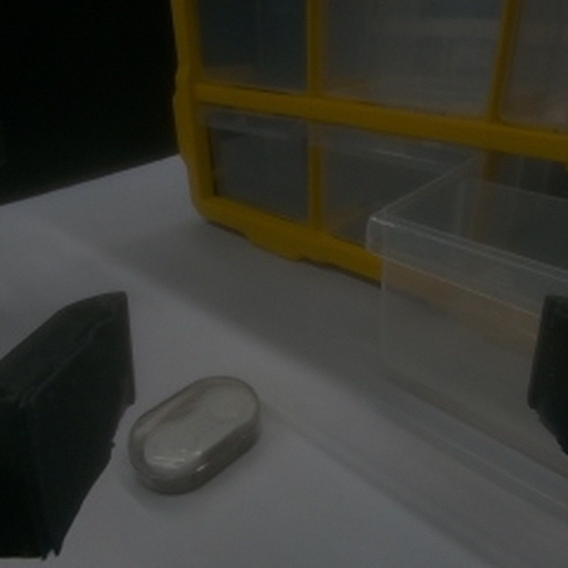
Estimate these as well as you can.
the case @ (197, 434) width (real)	1.6 inches
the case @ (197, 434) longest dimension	2.5 inches
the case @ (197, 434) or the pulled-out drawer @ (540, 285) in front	The pulled-out drawer
